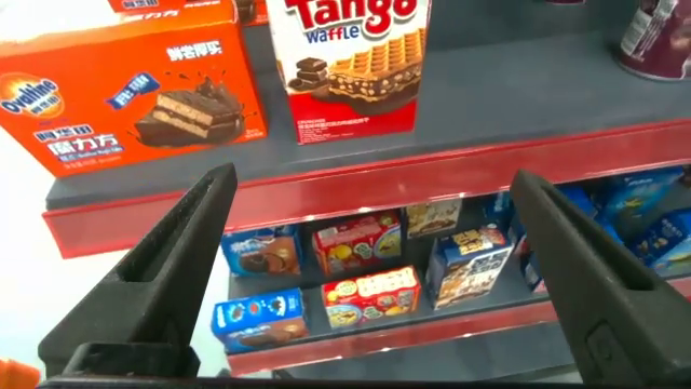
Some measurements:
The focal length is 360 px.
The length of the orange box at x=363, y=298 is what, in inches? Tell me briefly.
That's around 5.7 inches.
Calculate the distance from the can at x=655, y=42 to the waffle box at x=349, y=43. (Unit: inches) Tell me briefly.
It comes to 11.3 inches.
